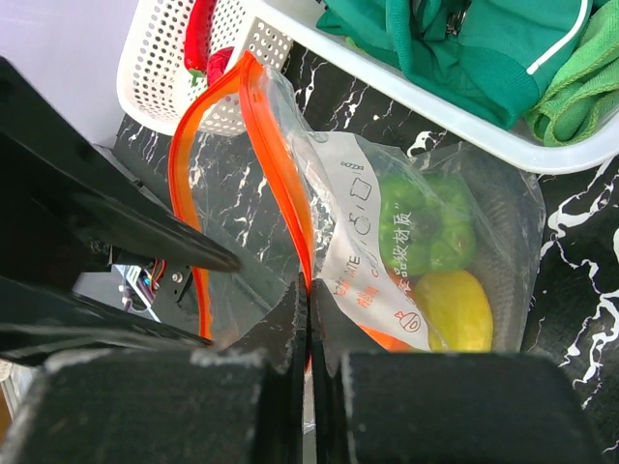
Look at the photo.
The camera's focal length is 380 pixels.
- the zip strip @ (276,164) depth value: 0.136 metres
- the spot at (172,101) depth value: 0.552 metres
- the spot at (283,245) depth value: 0.418 metres
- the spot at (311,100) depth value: 0.422 metres
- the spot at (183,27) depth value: 0.537 metres
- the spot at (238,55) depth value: 0.372 metres
